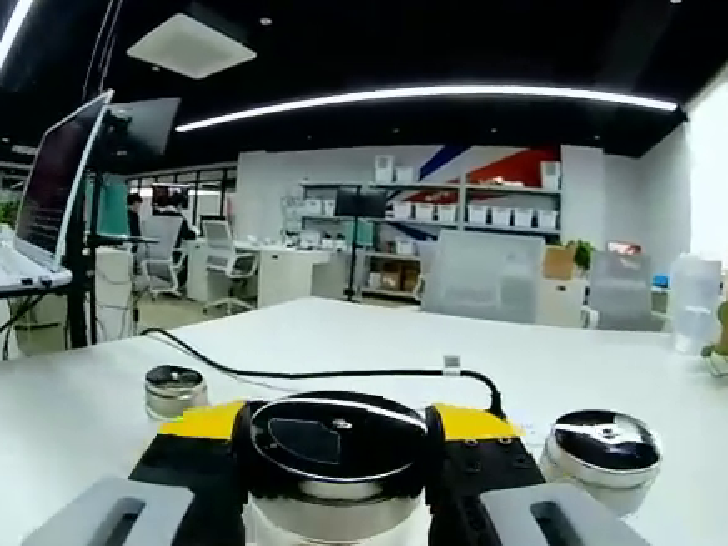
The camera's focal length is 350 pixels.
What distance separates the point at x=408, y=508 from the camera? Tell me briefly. About 3.5 in from the camera.
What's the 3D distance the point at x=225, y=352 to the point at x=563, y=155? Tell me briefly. Close to 203.8 in.
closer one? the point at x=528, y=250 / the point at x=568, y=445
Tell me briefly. Pretty sure it's the point at x=568, y=445.
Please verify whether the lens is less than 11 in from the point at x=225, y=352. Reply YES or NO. NO
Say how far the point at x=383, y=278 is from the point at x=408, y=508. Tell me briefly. 200.4 in
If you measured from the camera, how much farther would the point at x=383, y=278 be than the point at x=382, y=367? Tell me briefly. 183.0 in, approximately.
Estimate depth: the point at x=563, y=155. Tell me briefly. I'd say 167.5 in.
